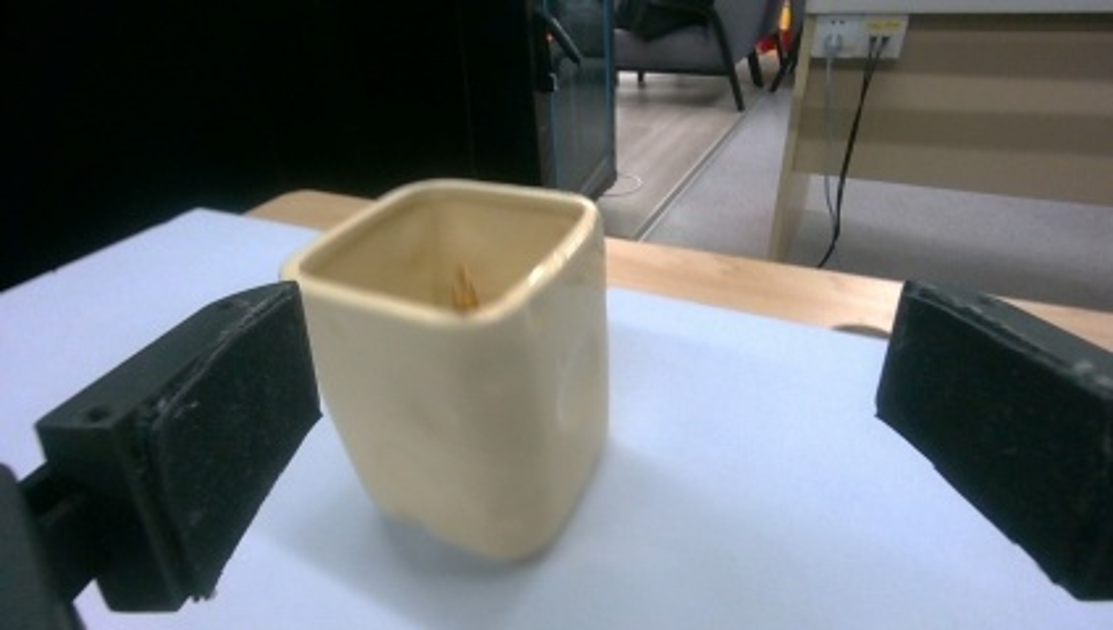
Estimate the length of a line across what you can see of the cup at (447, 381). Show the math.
Physical size ≈ 13.4 cm
Edges: (442, 179), (452, 541)
Apparent size = √((452 − 442)² + (541 − 179)²) = 362 px
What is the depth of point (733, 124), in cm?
281.2
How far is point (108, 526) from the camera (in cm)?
5.7
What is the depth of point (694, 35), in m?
2.916
